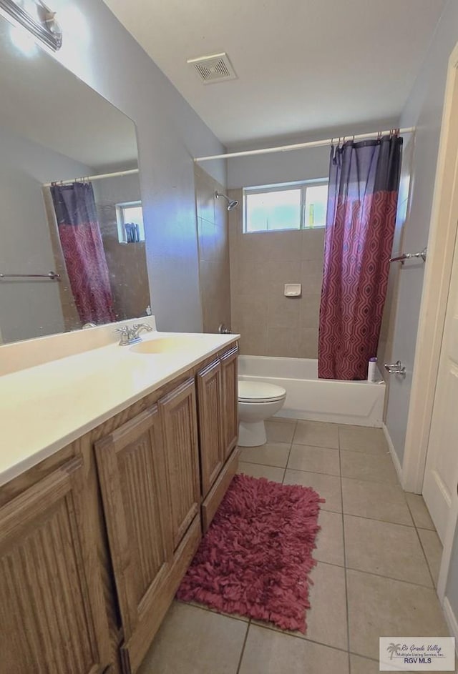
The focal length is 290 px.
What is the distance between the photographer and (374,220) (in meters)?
2.20

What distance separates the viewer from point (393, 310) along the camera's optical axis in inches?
84.3

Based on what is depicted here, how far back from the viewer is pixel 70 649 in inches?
24.7

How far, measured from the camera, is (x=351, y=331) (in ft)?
7.74

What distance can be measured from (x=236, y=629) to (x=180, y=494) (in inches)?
19.0

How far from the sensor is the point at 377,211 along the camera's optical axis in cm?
218

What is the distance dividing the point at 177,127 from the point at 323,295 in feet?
5.28

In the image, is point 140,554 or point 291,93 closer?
point 140,554

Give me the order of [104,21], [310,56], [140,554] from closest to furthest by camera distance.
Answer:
[140,554], [104,21], [310,56]

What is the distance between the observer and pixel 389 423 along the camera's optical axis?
2055 mm

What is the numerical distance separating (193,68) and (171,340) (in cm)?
161

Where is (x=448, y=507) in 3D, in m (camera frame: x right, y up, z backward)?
(0.95, -0.74, -1.26)

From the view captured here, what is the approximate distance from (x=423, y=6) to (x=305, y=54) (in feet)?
1.82

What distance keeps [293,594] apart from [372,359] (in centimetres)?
169

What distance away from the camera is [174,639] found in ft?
3.23

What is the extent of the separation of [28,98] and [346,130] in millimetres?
2450

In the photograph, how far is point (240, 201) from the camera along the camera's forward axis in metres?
2.93

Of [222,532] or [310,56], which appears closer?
[222,532]

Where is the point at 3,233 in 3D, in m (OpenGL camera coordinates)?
(-0.74, 0.34, -0.95)

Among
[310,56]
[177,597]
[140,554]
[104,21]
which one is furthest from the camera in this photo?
[310,56]

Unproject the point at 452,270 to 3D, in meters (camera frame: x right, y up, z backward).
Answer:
(1.00, 0.30, -1.30)

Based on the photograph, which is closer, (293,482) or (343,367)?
(293,482)

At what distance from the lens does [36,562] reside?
0.54 metres
